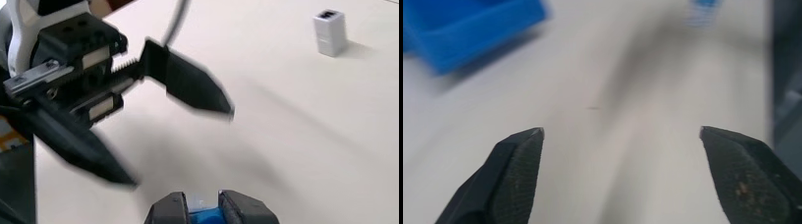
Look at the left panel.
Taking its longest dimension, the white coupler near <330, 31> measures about 3.9 centimeters.
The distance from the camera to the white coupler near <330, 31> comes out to 32.2 centimeters.
